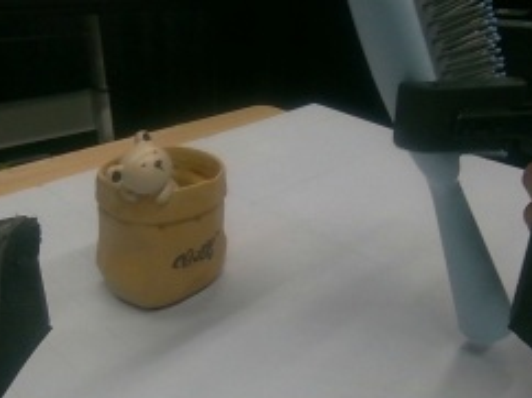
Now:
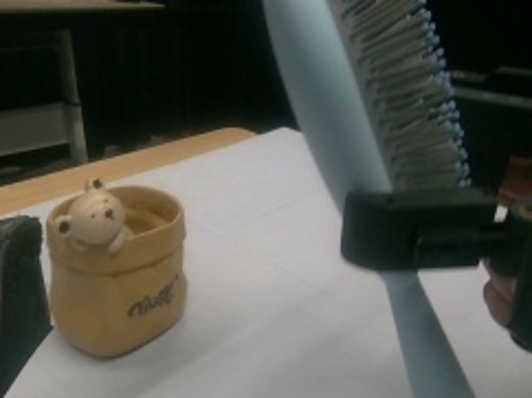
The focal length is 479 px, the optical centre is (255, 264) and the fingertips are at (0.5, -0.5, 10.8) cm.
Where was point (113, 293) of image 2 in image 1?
[159, 244]
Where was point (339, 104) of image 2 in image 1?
[393, 7]
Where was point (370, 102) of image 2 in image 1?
[420, 5]
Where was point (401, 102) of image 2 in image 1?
[447, 7]
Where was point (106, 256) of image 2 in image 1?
[154, 206]
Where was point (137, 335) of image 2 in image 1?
[180, 287]
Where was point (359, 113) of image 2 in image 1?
[411, 14]
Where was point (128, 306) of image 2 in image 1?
[173, 258]
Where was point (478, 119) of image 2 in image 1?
[519, 44]
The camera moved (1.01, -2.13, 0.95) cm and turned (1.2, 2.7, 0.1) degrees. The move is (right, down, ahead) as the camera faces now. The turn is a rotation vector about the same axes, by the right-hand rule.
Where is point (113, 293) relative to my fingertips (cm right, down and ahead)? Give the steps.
Same point in image 1: (159, 244)
Lens distortion: small
With the camera's turn undone = (159, 244) rotated by (-1.2, -2.7, -0.1) degrees = (135, 254)
Shift in y = 254 - 293 = -39 px
Pixels from centre = 254 - 264 = -10 px
Depth = (focal length * move down - pixels from centre * move ahead) / shift = (479 * (-2.13) - (-10) * 0.95) / (-39) = (-1020.27 - (-9.5)) / (-39) = -1010.77 / (-39) = 25.9 cm
Right of the camera = (x - centre x) * depth / focal length = (113 - 255) * 25.9 / 479 = -7.7 cm
Down from the camera = (y - centre y) * depth / focal length = (293 - 264) * 25.9 / 479 = 1.6 cm
Offset = (right, down, depth) - fingertips = (-7.7, 1.6, 25.9) - (0.5, -0.5, 10.8) = (-8.2, 2.1, 15.1) cm
Would closing now pinch that exact spot? no
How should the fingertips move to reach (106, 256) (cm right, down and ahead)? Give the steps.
Same point in image 1: (154, 206)
Lens distortion: small
With the camera's turn undone = (154, 206) rotated by (-1.2, -2.7, -0.1) degrees = (130, 216)
Shift in y = 216 - 256 = -40 px
Pixels from centre = 216 - 264 = -48 px
Depth = (focal length * move down - pixels from centre * move ahead) / shift = (479 * (-2.13) - (-48) * 0.95) / (-40) = (-1020.27 - (-45.6)) / (-40) = -974.67 / (-40) = 24.4 cm
Right of the camera = (x - centre x) * depth / focal length = (106 - 255) * 24.4 / 479 = -7.6 cm
Down from the camera = (y - centre y) * depth / focal length = (256 - 264) * 24.4 / 479 = -0.4 cm
Offset = (right, down, depth) - fingertips = (-7.6, -0.4, 24.4) - (0.5, -0.5, 10.8) = (-8.1, 0.1, 13.6) cm
Would closing now pinch that exact spot? no
